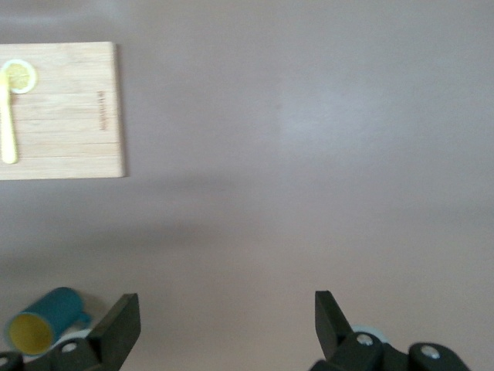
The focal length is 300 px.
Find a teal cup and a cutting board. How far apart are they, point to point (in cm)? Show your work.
Teal cup: pixel (35, 328), depth ~ 50.0 cm
Cutting board: pixel (65, 120), depth ~ 53.3 cm
Gap across the image ~ 36.1 cm
Depth gap = 53.3 - 50.0 = 3.3 cm
Total distance = sqrt(gap across the image**2 + depth gap**2) = sqrt(36.1**2 + 3.3**2) = 36.3 cm
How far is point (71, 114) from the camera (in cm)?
53.2
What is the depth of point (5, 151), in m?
0.532
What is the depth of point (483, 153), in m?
0.539
